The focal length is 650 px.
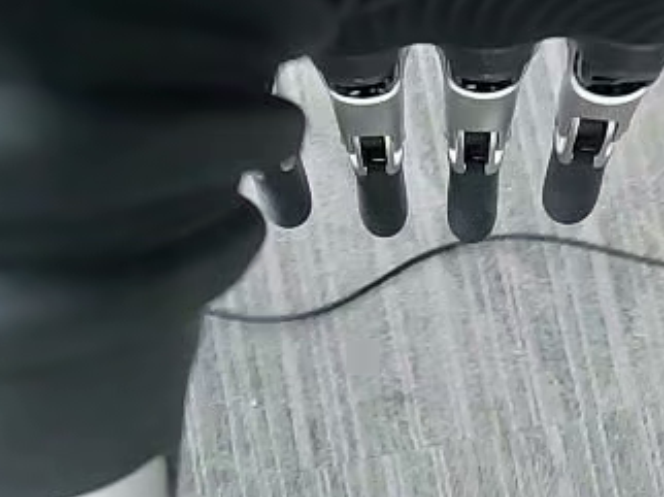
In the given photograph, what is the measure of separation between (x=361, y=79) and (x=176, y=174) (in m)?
0.073

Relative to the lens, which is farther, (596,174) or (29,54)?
(596,174)

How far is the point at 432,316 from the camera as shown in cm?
63.2

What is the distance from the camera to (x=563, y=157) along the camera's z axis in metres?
0.167

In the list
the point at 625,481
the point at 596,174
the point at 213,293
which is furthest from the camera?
the point at 625,481

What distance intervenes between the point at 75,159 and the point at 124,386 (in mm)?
24

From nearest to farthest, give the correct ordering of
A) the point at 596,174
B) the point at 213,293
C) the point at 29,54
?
the point at 29,54
the point at 213,293
the point at 596,174

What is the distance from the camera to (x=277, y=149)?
73 millimetres

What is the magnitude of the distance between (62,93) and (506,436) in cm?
61.3

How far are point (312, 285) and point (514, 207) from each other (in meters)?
0.216

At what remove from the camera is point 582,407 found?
23.11 inches

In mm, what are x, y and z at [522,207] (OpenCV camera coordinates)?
(184, -40, 618)

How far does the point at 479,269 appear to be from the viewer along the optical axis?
62.4cm

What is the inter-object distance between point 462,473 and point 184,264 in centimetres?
60.3

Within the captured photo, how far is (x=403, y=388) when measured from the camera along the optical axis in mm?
633

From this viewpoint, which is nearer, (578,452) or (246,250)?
(246,250)

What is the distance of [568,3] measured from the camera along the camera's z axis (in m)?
0.076

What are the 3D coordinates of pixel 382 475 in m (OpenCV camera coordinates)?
(0.050, 0.226, 0.630)

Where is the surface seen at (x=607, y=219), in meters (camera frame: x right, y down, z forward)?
(0.261, -0.028, 0.597)

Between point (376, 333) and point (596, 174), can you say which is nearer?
point (596, 174)

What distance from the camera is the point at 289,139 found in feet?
0.245

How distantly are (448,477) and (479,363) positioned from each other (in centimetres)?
11.6

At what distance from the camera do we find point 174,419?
7.7 cm
